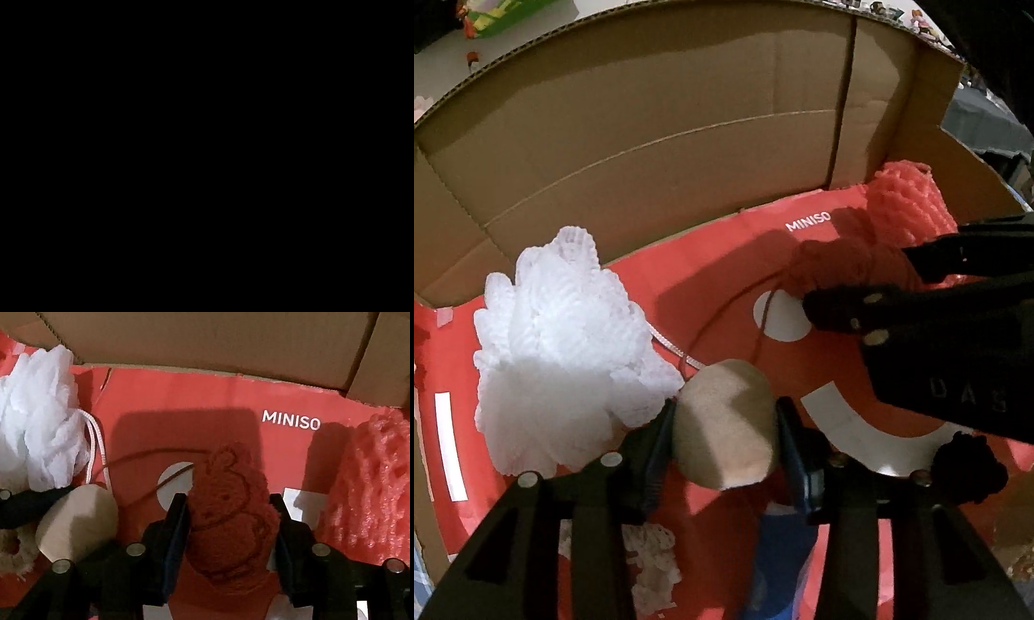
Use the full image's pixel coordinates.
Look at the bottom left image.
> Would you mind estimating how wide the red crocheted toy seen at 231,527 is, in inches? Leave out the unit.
1.4
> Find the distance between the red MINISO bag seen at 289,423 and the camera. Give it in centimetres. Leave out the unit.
14.6
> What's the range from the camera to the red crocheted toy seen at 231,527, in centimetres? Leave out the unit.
8.9
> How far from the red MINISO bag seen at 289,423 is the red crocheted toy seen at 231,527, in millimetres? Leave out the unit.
79
